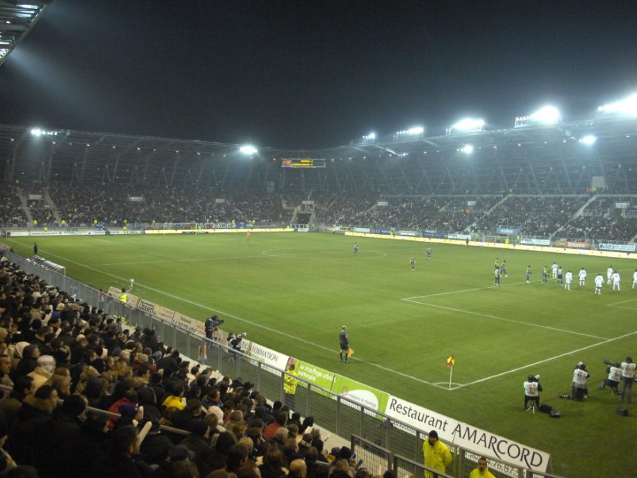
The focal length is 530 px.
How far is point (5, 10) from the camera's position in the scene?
15.4 m

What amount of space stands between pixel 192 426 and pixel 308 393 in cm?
577

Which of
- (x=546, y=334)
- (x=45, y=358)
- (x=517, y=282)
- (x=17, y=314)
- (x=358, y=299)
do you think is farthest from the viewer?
(x=517, y=282)

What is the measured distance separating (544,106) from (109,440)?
69.5m

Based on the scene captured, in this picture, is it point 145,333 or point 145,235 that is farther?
point 145,235

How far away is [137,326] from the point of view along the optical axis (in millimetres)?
19160

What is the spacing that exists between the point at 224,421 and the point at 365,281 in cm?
3011

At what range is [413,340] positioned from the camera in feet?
73.8

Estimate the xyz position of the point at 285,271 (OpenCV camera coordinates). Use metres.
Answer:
(-2.65, 2.64, 43.14)

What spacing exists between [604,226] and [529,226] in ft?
33.6

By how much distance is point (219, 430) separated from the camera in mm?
7332

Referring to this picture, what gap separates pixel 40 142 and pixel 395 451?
8419 centimetres

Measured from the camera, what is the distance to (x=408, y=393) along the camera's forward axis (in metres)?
16.3

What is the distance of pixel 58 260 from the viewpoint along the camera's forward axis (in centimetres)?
4648

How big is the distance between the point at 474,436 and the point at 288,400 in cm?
487

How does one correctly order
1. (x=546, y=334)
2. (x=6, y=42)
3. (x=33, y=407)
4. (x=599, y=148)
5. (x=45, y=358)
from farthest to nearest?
(x=599, y=148), (x=546, y=334), (x=6, y=42), (x=45, y=358), (x=33, y=407)

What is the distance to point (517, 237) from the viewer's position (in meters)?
71.9

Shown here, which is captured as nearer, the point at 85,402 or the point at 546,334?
the point at 85,402

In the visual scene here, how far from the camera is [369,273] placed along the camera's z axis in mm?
42792

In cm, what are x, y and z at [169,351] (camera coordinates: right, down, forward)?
(-374, 283, 1347)

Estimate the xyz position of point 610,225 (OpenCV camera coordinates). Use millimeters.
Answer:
(38072, -1770, 67011)

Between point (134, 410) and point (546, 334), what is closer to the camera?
point (134, 410)

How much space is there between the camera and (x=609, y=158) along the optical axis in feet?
242
